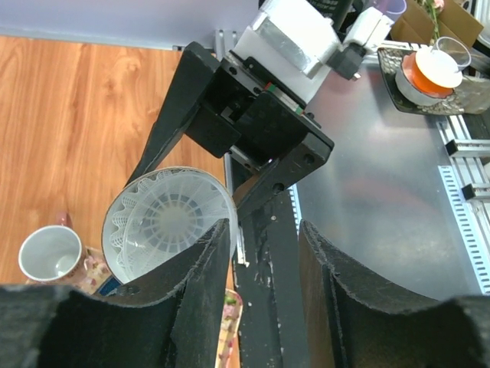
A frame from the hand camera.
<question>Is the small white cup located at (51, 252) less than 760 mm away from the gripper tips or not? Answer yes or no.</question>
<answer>Yes</answer>
